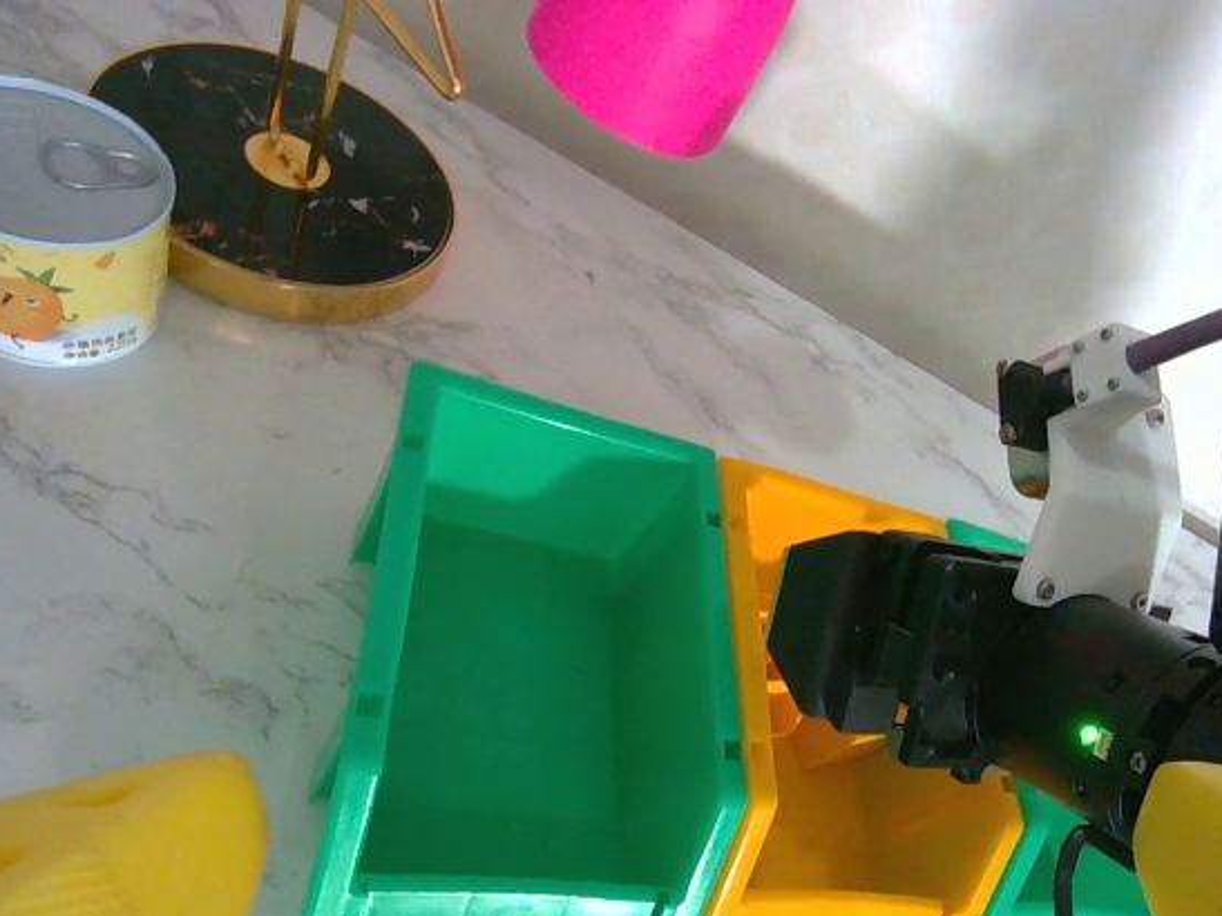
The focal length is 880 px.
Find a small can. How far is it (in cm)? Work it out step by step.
Pixel: (56, 222)
Edges: (78, 92), (78, 365)
Size in the image = 365 - 92 = 273 px
True size: about 9.4 cm
Depth = focal length * true size / size in the image = 880 * 9.4 / 273 = 30.3 cm
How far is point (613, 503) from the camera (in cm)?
35.7
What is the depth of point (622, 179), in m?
0.558
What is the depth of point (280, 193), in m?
0.381
